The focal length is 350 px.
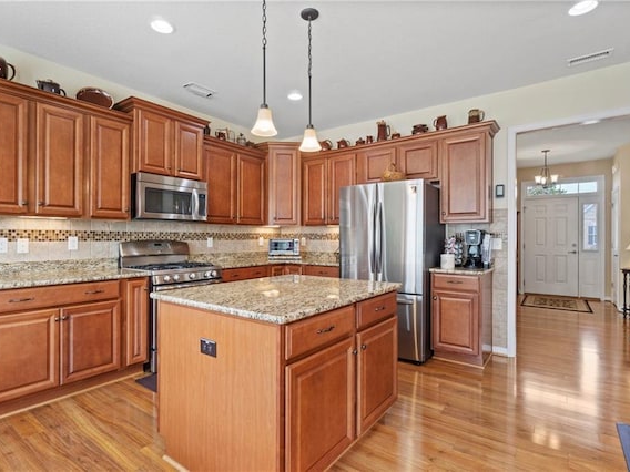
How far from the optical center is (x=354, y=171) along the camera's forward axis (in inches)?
173

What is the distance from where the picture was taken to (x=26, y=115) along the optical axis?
101 inches

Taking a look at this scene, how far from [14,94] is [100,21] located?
2.74 feet

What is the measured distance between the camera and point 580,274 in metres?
6.96

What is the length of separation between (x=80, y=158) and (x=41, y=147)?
0.90 ft

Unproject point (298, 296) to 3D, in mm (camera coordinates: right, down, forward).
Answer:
(-87, 319, 1845)

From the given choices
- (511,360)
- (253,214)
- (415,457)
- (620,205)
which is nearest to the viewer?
(415,457)

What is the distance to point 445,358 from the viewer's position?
11.7ft

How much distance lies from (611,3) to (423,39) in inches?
46.3

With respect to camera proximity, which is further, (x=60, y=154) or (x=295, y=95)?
(x=295, y=95)

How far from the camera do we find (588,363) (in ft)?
11.2

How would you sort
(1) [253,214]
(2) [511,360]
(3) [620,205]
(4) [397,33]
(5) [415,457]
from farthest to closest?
(3) [620,205]
(1) [253,214]
(2) [511,360]
(4) [397,33]
(5) [415,457]

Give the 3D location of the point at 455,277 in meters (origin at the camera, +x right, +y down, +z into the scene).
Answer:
(1.35, 0.40, 3.42)

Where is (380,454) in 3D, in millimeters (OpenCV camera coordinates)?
(367, 1227, 1976)

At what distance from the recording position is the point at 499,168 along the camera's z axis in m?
3.76

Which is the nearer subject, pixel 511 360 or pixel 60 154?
pixel 60 154

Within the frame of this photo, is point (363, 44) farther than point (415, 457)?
Yes

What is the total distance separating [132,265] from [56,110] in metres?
1.48

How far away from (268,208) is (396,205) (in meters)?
1.86

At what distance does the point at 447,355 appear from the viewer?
11.6ft

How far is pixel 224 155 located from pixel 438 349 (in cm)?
322

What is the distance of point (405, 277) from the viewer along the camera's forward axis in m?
3.52

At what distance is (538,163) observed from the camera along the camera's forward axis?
711 cm
